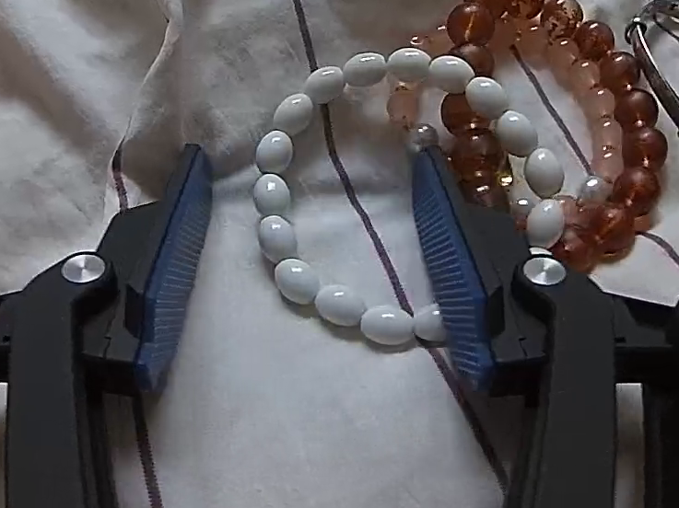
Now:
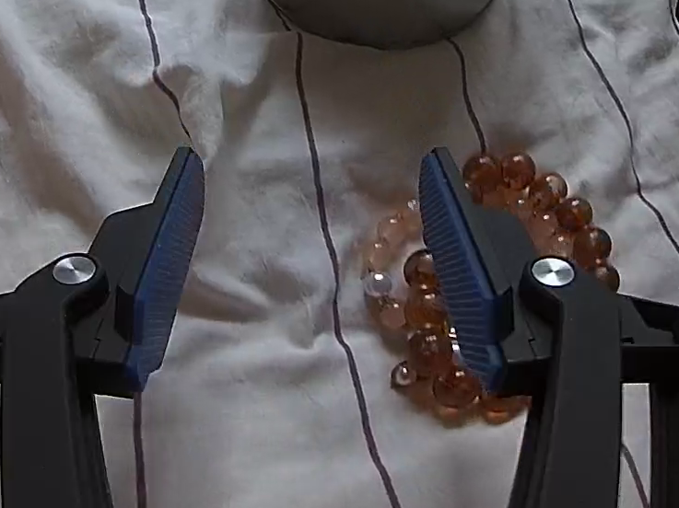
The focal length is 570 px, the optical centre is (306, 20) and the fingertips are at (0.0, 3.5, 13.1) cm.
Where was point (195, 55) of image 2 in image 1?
out of view
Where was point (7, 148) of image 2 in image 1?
out of view
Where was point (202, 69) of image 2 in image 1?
out of view
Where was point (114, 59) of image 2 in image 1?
out of view
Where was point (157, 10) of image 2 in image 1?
out of view
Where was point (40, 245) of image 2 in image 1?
out of view
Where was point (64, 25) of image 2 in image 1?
out of view
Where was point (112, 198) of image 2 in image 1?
[75, 73]
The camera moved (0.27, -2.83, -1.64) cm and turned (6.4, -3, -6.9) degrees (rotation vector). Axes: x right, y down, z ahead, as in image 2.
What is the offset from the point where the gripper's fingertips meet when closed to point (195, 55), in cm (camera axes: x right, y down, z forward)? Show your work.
In image 1: out of view, so can't triangulate
Depth ≈ 15.8 cm
Right of the camera = (x - centre x) * depth / focal length = (195 - 306) * 15.8 / 570 = -3.1 cm
Down from the camera = (y - centre y) * depth / focal length = (55 - 20) * 15.8 / 570 = 1.0 cm
Offset = (right, down, depth) - fingertips = (-3.1, 1.0, 15.8) - (0.0, 3.5, 13.1) = (-3.1, -2.5, 2.7) cm
Is that point where the fingertips would close? no
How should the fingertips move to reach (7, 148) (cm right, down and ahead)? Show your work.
In image 1: out of view, so can't triangulate
Depth ≈ 14.4 cm
Right of the camera ≈ -8.5 cm
Down from the camera ≈ 3.7 cm
Offset = (right, down, depth) - fingertips = (-8.5, 3.7, 14.4) - (0.0, 3.5, 13.1) = (-8.5, 0.2, 1.3) cm
Is that point where the fingertips would close? no
